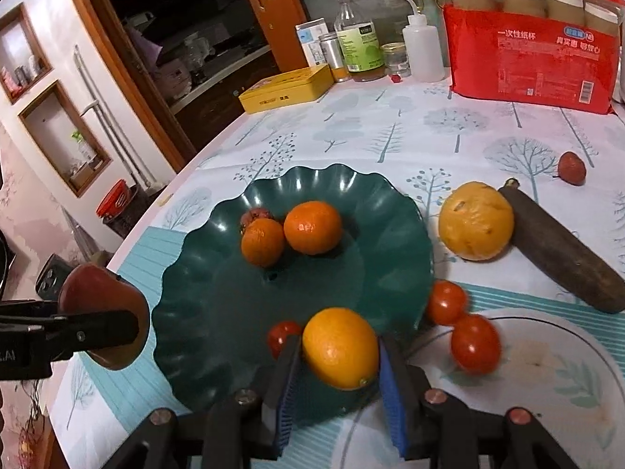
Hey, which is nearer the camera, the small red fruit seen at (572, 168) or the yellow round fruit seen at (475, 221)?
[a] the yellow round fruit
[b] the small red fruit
a
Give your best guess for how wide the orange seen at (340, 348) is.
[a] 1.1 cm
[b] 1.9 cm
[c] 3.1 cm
c
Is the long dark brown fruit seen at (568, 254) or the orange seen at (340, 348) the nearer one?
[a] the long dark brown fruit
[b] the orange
b
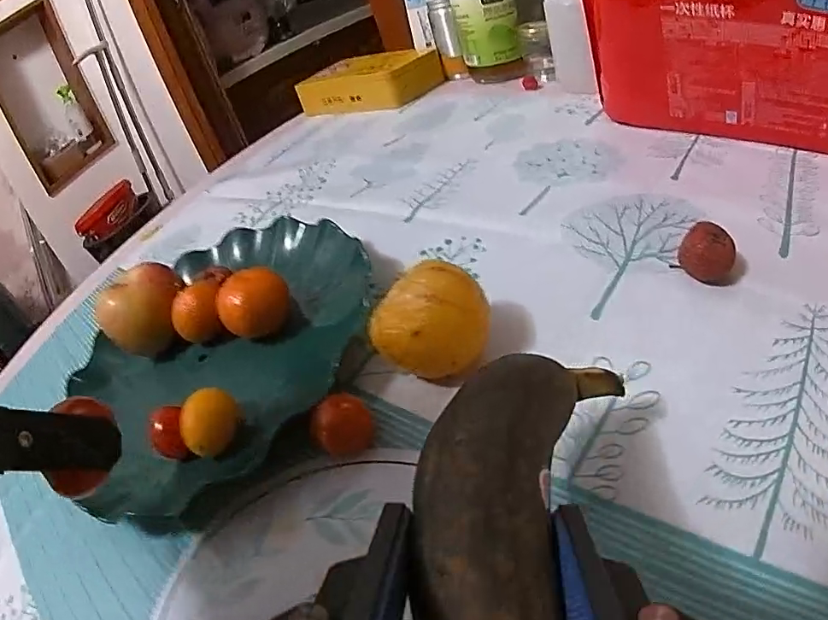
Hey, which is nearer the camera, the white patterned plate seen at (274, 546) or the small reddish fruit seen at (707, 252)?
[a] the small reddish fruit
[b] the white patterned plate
b
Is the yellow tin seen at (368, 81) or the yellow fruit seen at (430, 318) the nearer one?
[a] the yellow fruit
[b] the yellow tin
a
